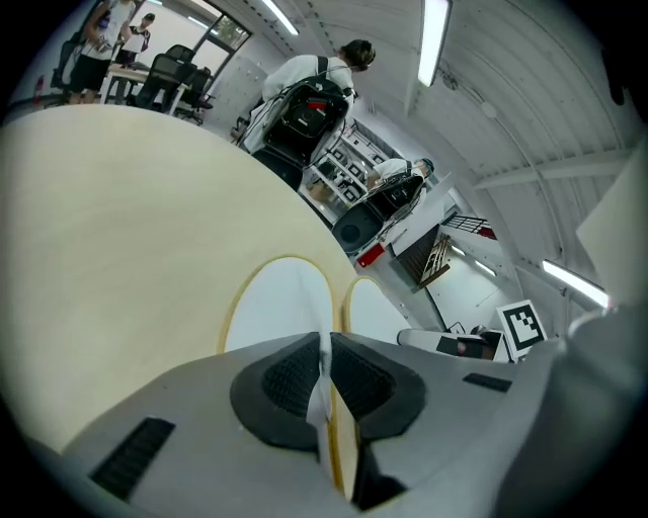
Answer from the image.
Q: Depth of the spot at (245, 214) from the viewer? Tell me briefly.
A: Roughly 0.27 m from the viewpoint.
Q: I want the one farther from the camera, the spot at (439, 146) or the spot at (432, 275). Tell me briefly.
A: The spot at (432, 275), I'd say.
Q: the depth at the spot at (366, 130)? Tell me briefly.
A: It's 2.33 m away.
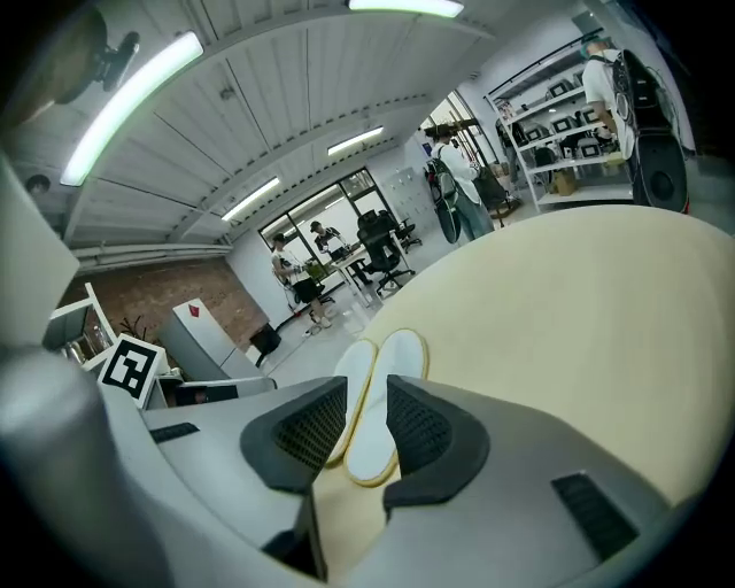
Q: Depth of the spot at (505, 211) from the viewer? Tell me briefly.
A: Roughly 2.55 m from the viewpoint.
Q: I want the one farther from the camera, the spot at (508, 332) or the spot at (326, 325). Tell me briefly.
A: The spot at (326, 325), I'd say.
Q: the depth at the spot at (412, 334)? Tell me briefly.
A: It's 0.33 m away.
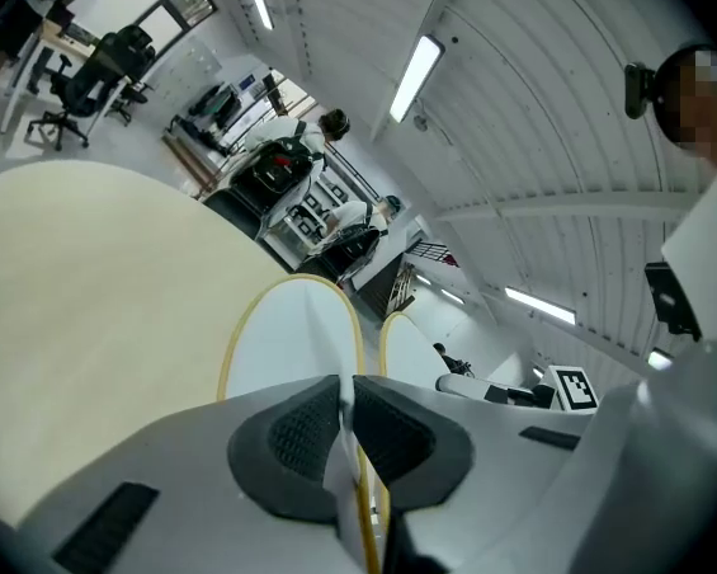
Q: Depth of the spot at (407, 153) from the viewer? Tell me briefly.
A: Roughly 2.90 m from the viewpoint.
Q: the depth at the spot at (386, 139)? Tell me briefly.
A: It's 3.02 m away.
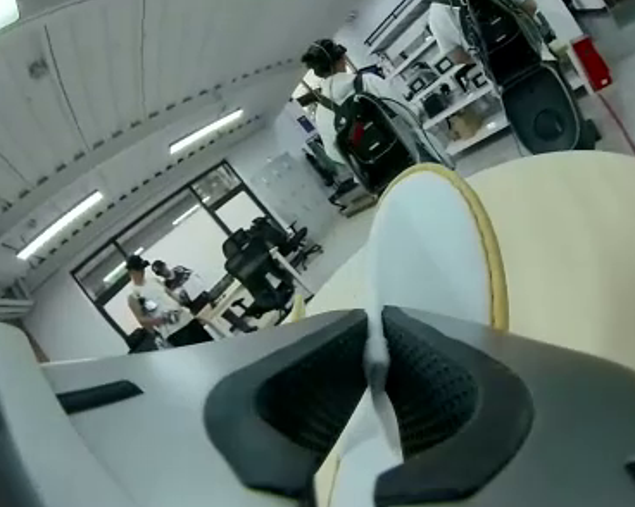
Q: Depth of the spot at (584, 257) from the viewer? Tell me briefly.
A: Roughly 0.26 m from the viewpoint.
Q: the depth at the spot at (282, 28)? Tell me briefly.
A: It's 2.72 m away.
